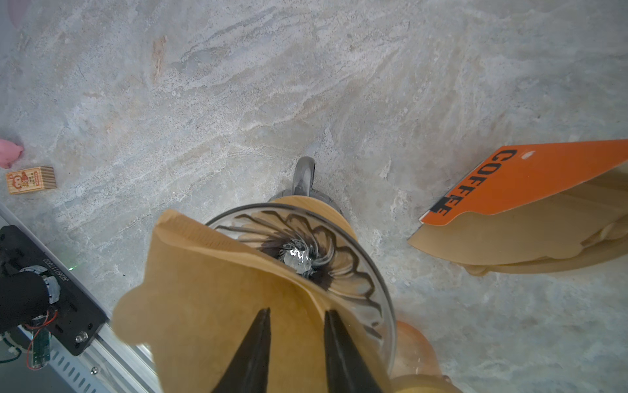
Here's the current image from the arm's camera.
Straight-line distance, point 463,137 to point 36,31?
A. 22.8 inches
B. 13.0 inches
A.

Give me the range from the camera to point 463,137.
A. 9.7 inches
B. 4.7 inches
C. 19.9 inches
D. 41.0 inches
A.

Okay, how far behind point 544,26 does point 92,259 sit?
A. 2.1 inches
B. 5.0 inches
C. 7.7 inches
D. 3.3 inches
D.

Looking at this photo, what's the depth of point 508,158?
A. 8.4 inches
B. 4.6 inches
A.

Point 507,329 from point 544,26, distance?
A. 12.2 inches
B. 23.3 inches
A.

Any idea how far point 92,259 is from point 145,356?
A. 0.6 inches
B. 5.9 inches
C. 2.7 inches
D. 1.2 inches
B.

Estimate the camera's range to point 36,31.
A. 1.4 inches
B. 6.0 inches
C. 12.2 inches
D. 2.9 inches
C.

Is point 507,329 nearer the camera than point 145,356 is?
A. No
B. Yes
B.

